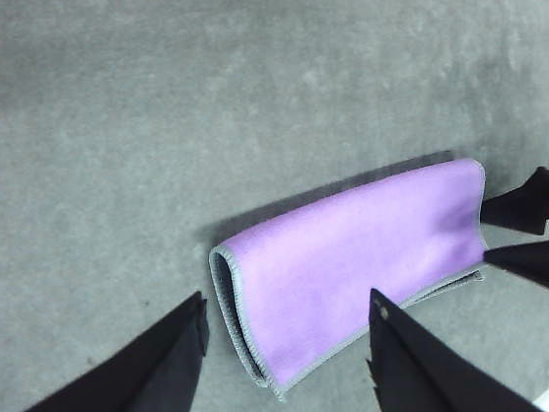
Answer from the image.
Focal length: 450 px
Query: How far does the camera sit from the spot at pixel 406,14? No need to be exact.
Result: 37cm.
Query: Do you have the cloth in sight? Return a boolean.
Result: True
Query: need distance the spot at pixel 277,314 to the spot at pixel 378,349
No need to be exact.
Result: 20cm.
